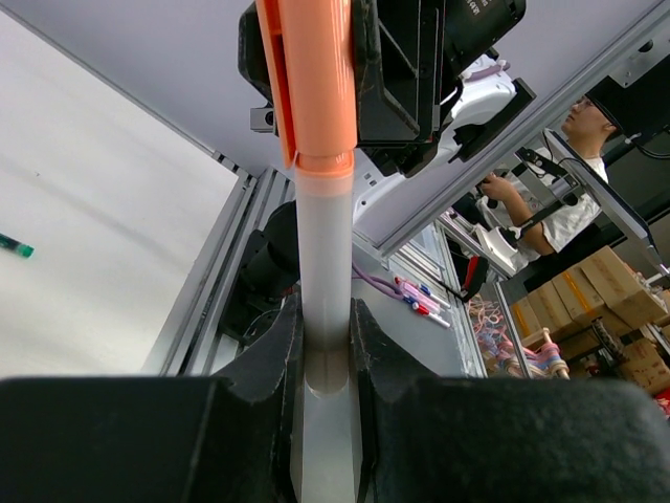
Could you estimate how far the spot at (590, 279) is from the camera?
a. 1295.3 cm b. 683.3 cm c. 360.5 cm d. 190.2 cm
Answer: c
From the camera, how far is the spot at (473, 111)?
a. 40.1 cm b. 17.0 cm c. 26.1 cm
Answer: a
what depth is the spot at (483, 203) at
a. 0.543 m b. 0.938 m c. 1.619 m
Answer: c
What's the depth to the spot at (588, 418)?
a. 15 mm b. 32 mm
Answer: b
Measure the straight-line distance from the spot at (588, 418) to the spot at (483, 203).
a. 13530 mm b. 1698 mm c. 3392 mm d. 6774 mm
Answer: b
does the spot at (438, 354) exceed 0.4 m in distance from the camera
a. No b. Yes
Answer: b
